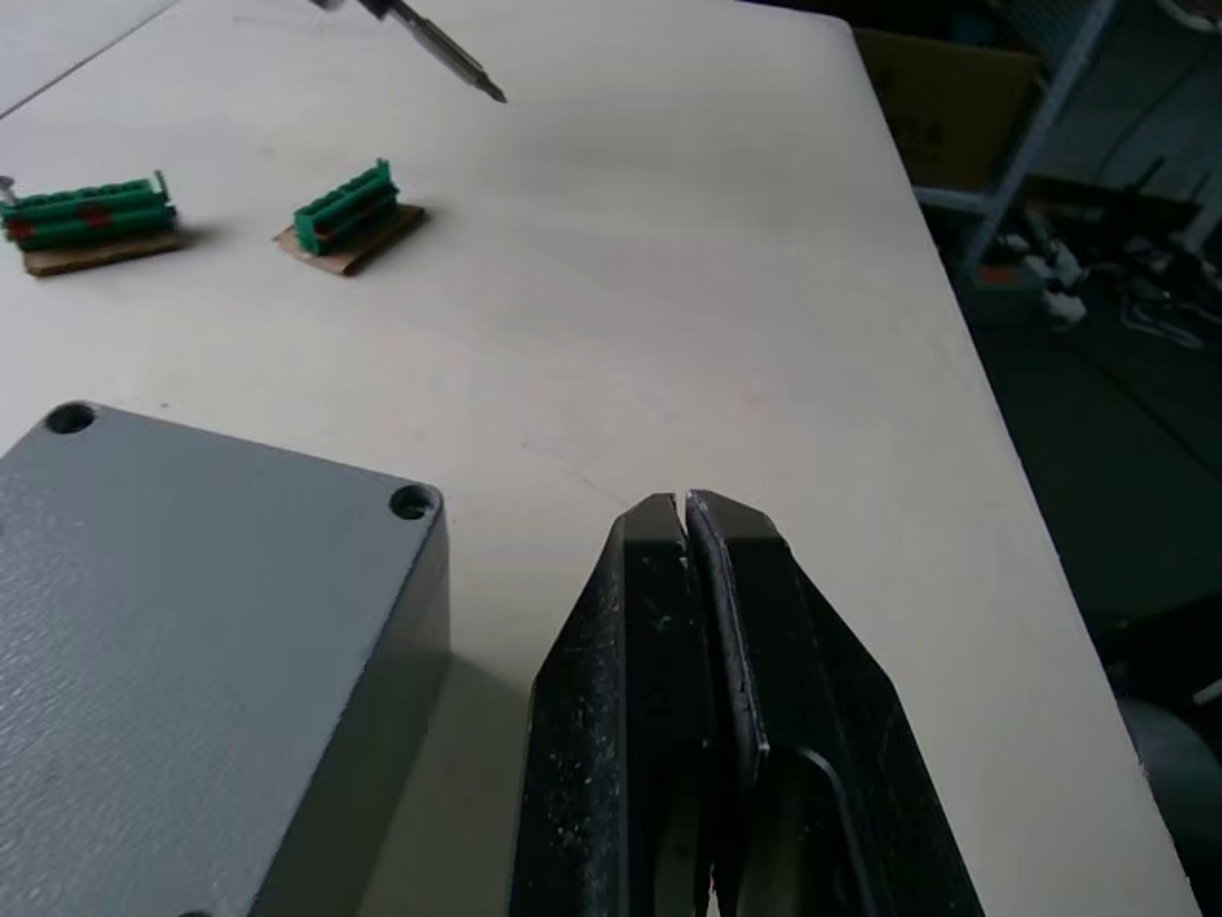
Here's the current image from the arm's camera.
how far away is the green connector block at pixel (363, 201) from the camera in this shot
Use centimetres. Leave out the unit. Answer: 26.7
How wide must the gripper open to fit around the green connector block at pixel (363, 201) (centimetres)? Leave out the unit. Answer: 1.6
